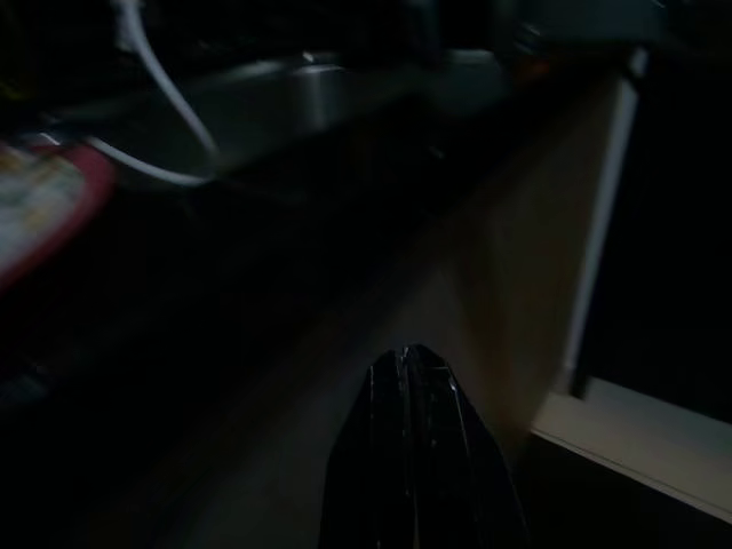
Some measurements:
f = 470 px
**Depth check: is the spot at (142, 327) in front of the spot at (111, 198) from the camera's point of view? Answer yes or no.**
yes

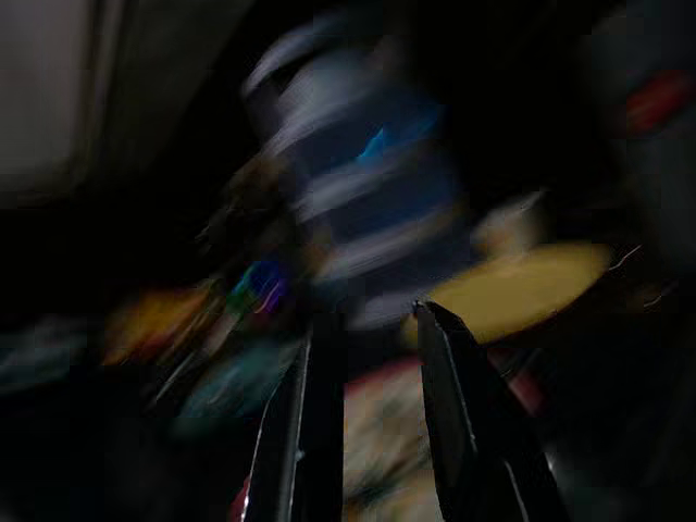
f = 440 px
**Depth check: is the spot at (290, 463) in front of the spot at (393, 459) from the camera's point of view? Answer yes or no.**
yes

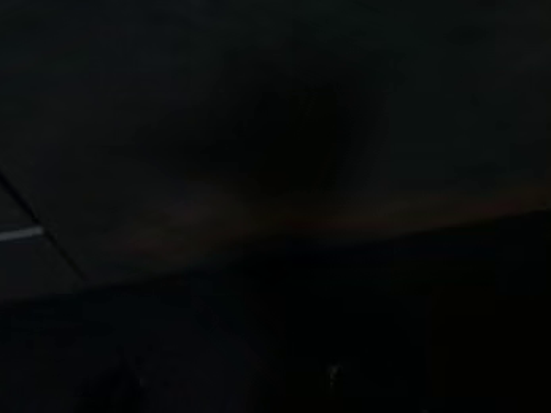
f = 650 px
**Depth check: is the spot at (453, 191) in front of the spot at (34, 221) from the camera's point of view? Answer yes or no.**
no

